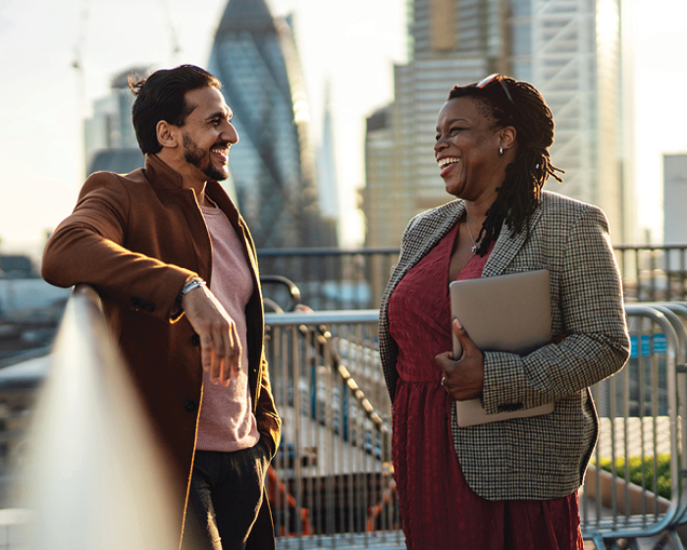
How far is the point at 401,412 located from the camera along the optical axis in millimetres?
2104

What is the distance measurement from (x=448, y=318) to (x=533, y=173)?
1.77 ft

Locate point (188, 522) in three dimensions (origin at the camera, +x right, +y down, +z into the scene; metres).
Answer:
(-0.42, 0.68, 1.77)

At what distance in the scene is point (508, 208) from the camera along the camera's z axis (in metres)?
2.03

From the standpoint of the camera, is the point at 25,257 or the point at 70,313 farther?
the point at 25,257

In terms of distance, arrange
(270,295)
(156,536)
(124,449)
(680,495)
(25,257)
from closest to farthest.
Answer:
1. (124,449)
2. (156,536)
3. (680,495)
4. (25,257)
5. (270,295)

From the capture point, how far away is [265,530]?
210 centimetres

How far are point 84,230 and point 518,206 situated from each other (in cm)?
124

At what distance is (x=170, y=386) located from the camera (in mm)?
1705

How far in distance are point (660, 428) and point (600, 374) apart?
7.43 feet

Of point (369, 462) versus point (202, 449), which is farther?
point (369, 462)

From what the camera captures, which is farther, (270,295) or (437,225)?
(270,295)

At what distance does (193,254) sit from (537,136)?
116cm

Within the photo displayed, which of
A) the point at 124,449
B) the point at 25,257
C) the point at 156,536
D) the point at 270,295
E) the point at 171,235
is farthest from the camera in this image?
the point at 270,295

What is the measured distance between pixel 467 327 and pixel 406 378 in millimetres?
333

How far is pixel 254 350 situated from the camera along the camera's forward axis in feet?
6.64

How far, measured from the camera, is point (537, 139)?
211 cm

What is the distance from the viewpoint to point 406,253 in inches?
92.4

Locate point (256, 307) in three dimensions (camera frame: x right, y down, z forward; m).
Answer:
(-0.27, 0.10, 2.04)

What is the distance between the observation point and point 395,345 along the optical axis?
228 cm

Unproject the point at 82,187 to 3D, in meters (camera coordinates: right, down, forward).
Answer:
(-0.70, -0.24, 1.75)

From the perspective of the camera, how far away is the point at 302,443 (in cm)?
387

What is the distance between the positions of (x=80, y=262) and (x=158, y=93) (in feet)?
2.36
